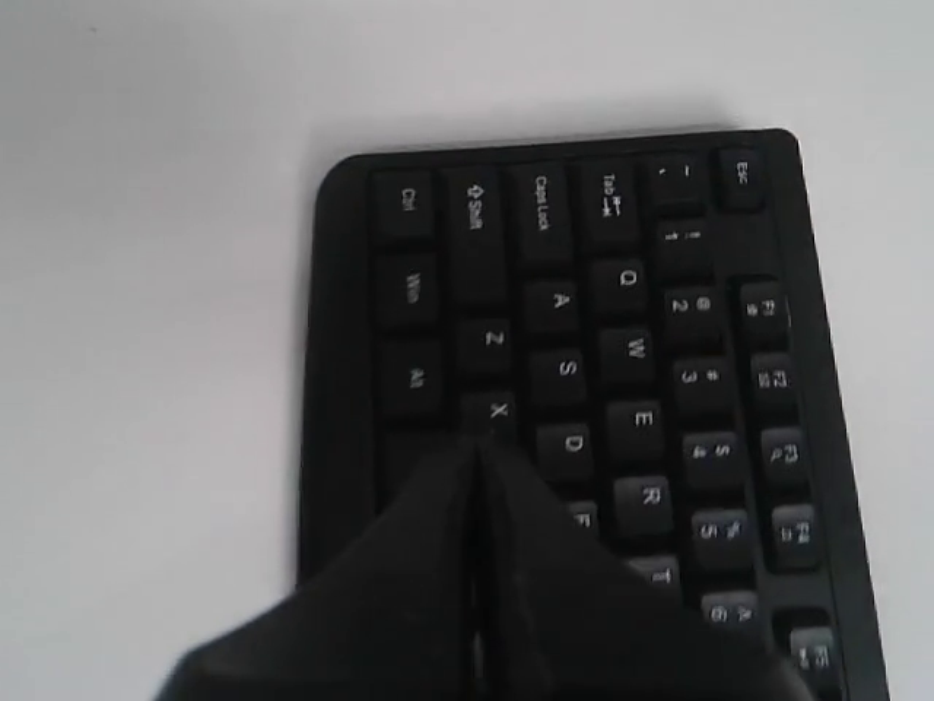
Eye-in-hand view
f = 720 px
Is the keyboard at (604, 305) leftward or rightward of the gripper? Right
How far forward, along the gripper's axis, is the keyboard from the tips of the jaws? Approximately 8.3 centimetres
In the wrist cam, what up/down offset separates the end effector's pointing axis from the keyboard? Up: 0.9 centimetres
